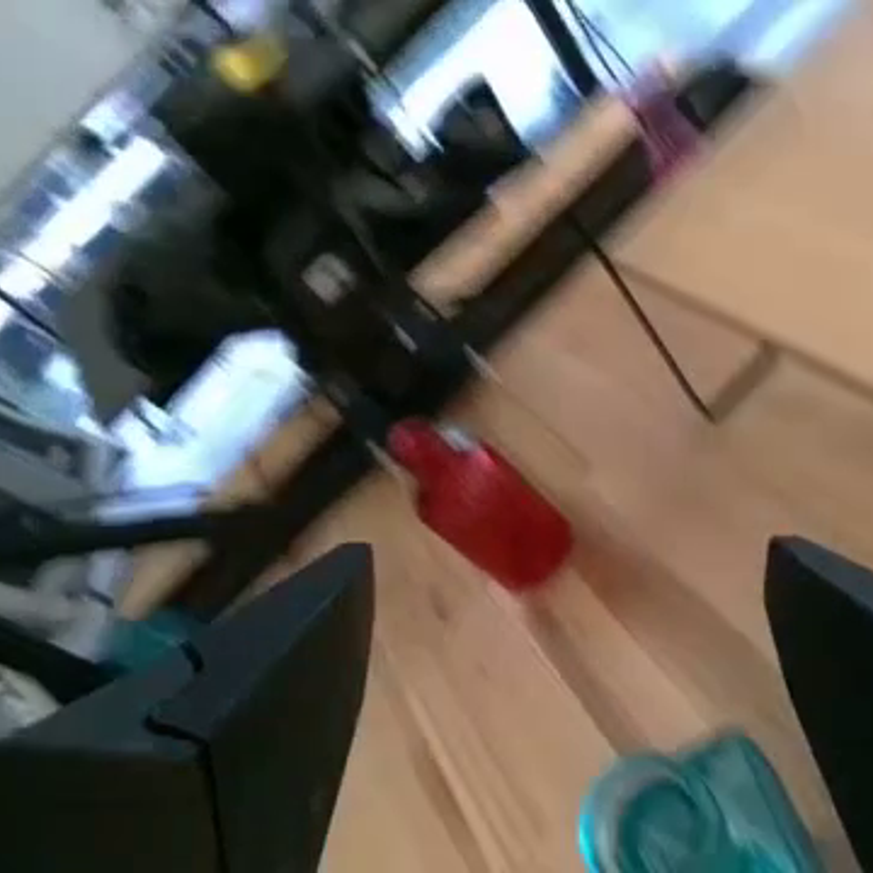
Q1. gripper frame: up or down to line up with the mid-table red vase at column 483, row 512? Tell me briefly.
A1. You'd move down.

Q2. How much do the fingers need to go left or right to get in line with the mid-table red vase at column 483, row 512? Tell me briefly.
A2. 0.019 m left, roughly.

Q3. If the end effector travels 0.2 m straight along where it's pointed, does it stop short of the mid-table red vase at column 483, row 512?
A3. yes

